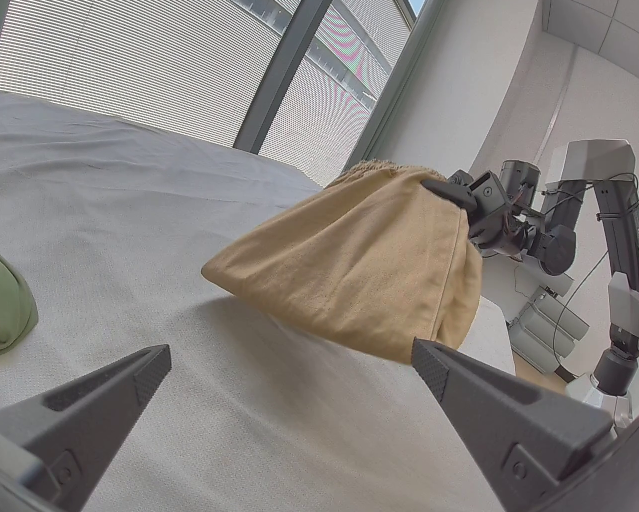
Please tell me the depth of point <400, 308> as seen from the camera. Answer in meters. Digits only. 0.168
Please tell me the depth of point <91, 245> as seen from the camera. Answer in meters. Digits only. 0.239
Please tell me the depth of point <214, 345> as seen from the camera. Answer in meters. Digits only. 0.246
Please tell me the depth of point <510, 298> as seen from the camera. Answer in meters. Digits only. 2.232
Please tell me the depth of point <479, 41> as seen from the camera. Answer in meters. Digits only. 1.494
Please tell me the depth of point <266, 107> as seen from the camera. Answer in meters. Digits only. 1.262
